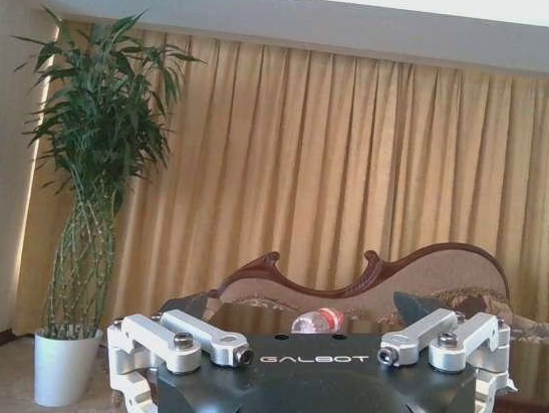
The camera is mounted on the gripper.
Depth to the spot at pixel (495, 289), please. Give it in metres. 2.18 m.
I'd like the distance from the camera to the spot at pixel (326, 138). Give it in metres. 2.86 m.
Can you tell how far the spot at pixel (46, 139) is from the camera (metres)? 2.77 m.
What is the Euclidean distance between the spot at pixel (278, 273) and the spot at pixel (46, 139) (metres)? 1.89 m.
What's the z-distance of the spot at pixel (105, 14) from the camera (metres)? 2.63 m.
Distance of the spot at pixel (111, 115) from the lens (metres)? 2.11 m.
